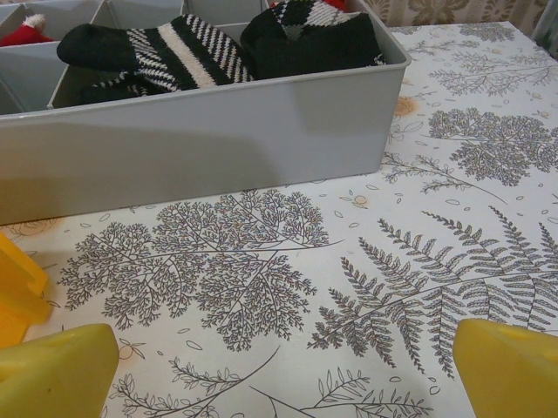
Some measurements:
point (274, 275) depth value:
18.9 centimetres.
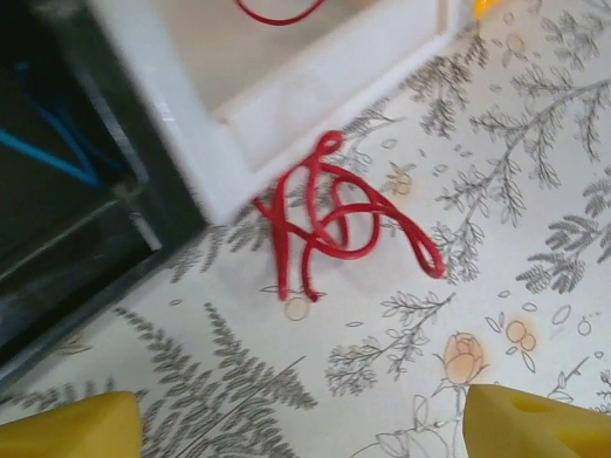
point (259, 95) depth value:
12.2 centimetres.
